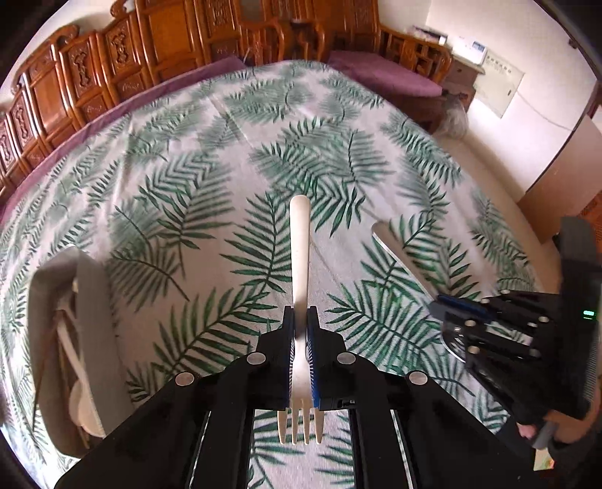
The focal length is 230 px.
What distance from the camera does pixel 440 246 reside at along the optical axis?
0.221 metres

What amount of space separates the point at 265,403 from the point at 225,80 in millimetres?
583

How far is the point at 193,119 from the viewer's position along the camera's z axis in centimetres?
31.8

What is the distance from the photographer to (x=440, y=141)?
1.172m

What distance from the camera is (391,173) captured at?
26.5 centimetres

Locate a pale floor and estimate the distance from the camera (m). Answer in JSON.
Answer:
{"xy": [489, 165], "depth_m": 1.126}

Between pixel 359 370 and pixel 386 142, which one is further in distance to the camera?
pixel 386 142

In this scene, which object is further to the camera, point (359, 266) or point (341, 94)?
point (341, 94)

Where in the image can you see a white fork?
[300,245]

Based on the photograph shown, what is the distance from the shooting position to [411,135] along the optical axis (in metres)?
0.315

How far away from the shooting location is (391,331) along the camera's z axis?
0.182m

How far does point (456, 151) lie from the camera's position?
3.790 feet

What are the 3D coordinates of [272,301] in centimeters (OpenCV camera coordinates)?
(-2.3, 3.8, 19.1)

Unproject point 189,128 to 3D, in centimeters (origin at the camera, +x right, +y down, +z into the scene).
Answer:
(-18.2, -21.0, 30.5)

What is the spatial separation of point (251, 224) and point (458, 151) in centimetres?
158.2

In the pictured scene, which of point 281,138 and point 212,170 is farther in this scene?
point 281,138

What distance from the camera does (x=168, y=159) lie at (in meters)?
0.269

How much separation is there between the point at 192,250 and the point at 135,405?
16.5 centimetres

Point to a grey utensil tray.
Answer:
(90, 301)

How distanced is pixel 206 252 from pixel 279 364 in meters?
0.160
